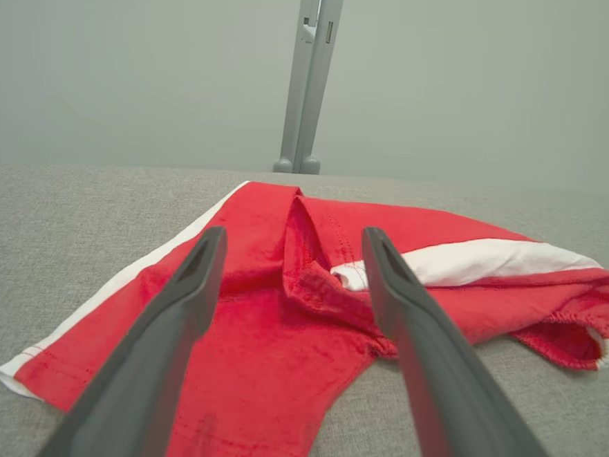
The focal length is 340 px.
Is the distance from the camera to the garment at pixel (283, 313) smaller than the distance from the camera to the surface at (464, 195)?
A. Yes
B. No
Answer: A.
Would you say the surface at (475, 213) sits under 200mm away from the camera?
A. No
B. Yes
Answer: A.
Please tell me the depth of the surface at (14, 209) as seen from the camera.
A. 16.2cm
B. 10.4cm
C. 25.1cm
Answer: C.
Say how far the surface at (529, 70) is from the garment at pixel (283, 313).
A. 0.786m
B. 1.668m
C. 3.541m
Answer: A.
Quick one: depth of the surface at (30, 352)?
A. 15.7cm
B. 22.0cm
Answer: A.
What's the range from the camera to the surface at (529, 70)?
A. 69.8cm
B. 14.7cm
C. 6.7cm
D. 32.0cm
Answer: A.
